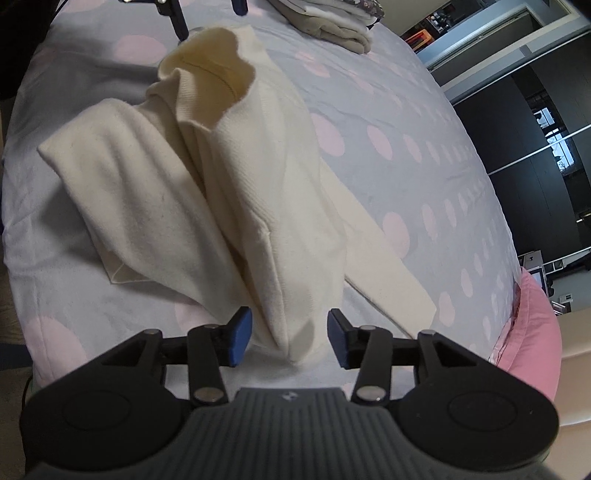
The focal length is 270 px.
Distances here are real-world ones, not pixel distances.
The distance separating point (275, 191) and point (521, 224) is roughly 2577mm.
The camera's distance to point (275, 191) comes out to 148mm.
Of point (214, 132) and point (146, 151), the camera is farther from point (146, 151).
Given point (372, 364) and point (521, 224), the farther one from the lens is point (521, 224).
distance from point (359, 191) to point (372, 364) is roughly 332mm
